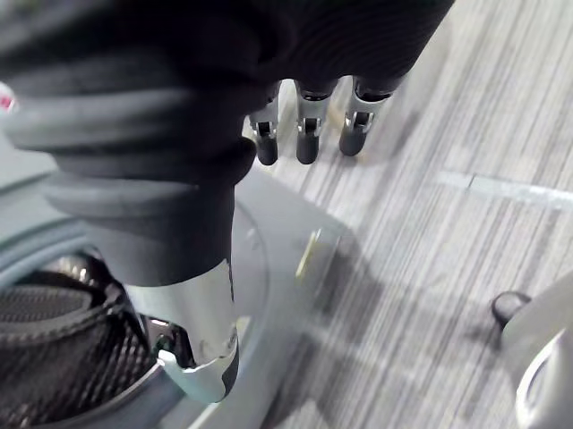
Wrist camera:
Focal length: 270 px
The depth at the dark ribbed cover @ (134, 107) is 4 cm.
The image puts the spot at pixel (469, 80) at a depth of 61 cm.
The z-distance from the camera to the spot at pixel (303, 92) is 13 cm.
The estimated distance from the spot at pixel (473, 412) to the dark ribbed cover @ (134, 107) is 66 cm.
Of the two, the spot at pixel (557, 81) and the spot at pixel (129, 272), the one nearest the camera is the spot at pixel (129, 272).
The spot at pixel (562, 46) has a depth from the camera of 52 cm.
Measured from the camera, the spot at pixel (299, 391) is 65 cm away.
